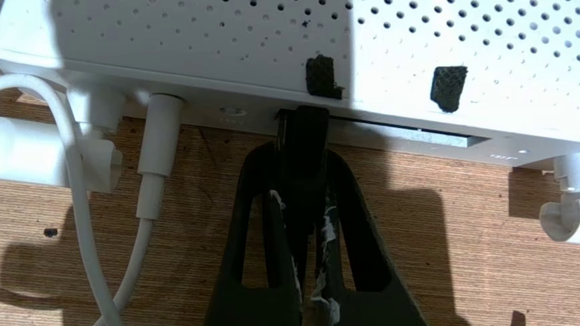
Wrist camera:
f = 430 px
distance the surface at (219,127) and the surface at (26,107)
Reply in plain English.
It's about 2.3in.

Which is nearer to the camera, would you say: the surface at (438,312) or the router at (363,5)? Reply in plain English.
I'd say the router at (363,5).

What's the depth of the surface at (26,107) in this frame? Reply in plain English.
About 4.8in.

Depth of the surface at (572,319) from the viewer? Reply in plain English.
It's about 5.6in away.

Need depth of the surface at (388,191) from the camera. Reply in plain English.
5.4in.

